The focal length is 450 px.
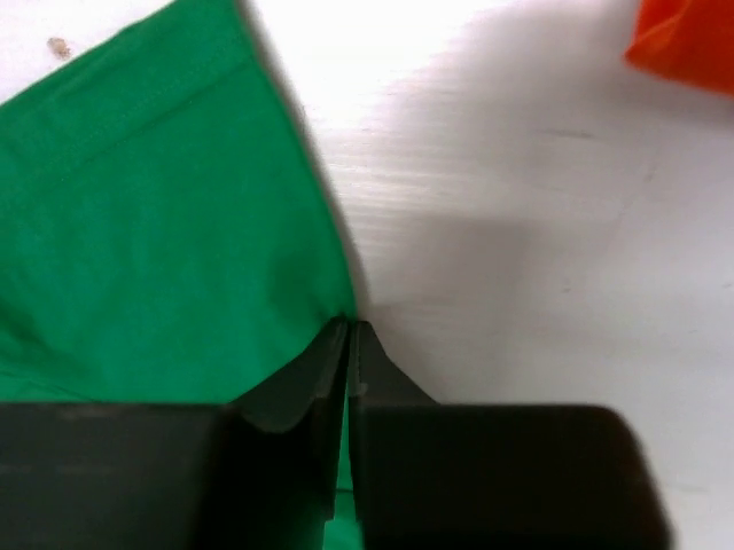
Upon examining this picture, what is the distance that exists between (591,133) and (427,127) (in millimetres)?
41

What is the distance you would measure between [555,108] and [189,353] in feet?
0.50

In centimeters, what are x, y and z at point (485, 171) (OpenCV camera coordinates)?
(3.2, -3.0, 12.0)

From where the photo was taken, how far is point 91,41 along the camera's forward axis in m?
0.13

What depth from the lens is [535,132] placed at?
113 millimetres

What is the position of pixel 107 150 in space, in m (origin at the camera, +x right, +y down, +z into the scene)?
(-0.084, -0.042, 0.144)

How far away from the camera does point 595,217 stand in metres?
0.12

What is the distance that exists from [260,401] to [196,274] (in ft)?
0.30

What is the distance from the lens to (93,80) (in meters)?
0.13

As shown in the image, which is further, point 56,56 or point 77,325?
point 77,325

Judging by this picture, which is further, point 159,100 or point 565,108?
point 159,100

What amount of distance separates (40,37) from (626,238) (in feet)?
0.58

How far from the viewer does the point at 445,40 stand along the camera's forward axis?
10.8cm

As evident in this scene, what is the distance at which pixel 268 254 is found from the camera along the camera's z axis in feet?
0.48

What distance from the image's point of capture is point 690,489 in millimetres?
153

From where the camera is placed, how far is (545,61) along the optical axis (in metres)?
0.10

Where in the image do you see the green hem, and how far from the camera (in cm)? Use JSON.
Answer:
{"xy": [327, 288], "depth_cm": 14.8}

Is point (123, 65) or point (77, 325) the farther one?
point (77, 325)
